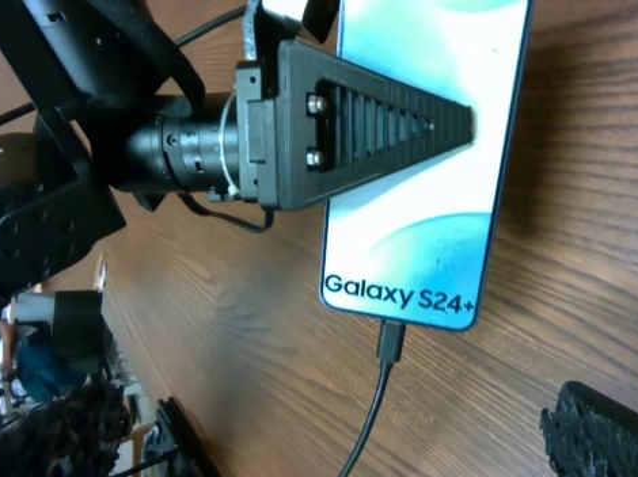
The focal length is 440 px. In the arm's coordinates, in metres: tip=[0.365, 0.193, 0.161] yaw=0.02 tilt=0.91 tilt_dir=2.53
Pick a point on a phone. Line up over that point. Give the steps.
Phone: pixel (411, 222)
Going straight down, the gripper lands at: (599, 328)
Gap right in the picture ≈ -0.050 m
Gap up in the picture ≈ 0.049 m
Picture right, in the arm's axes = (cos(yaw), sin(yaw)) = (cos(0.02), sin(0.02)) = (1.000, 0.020)
Picture up, in the arm's axes = (-sin(yaw), cos(yaw)) = (-0.020, 1.000)
Move = gap right × picture right + gap up × picture up = -0.050 × (1.000, 0.020) + 0.049 × (-0.020, 1.000) = (-0.051, 0.048) m
Goal = tip + move = (0.365, 0.193) + (-0.051, 0.048) = (0.314, 0.241) m
Length of the move = √((-0.051)² + 0.048²) = 0.070 m
Lined up already (within 0.02 m)? 0.070 ≥ 0.02, so no
